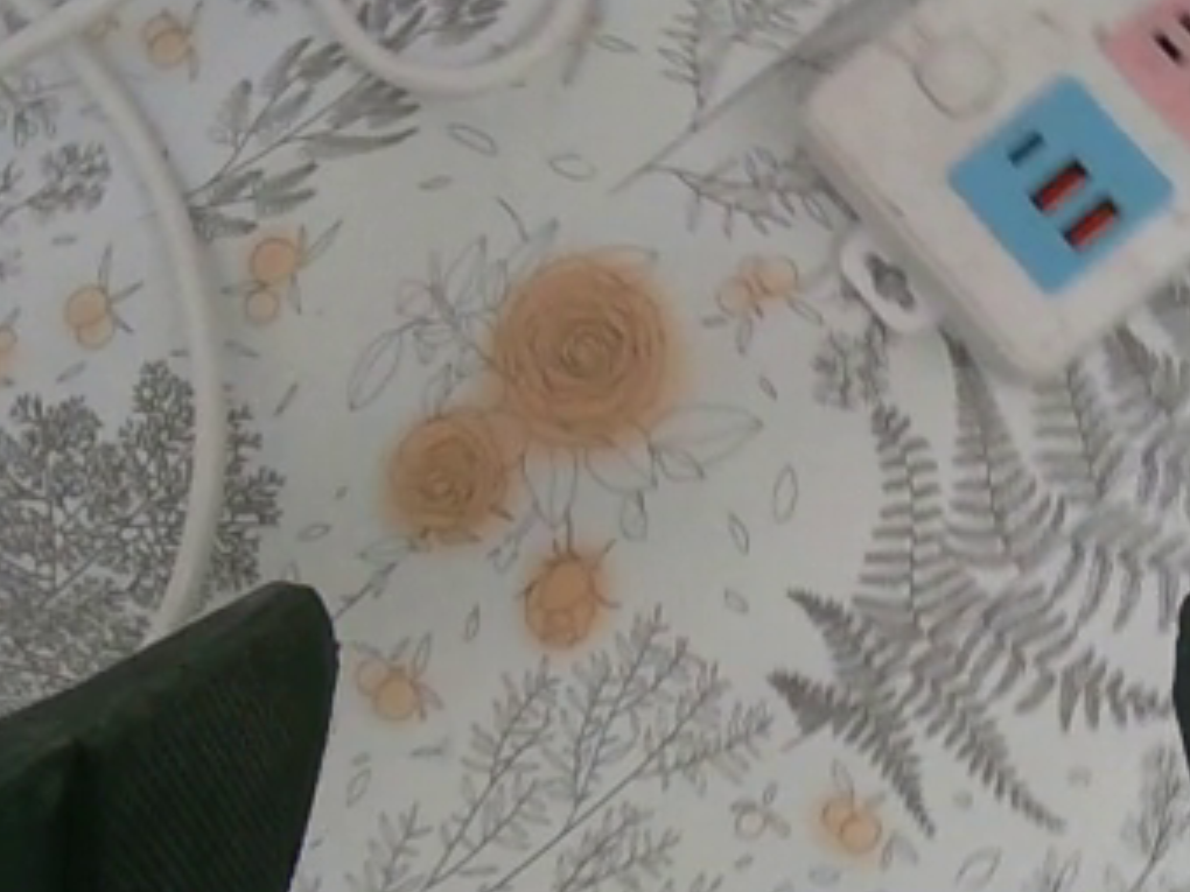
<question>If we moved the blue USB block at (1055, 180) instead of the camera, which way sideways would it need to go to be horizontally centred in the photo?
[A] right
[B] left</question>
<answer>B</answer>
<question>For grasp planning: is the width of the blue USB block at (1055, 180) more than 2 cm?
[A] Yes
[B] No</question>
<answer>A</answer>
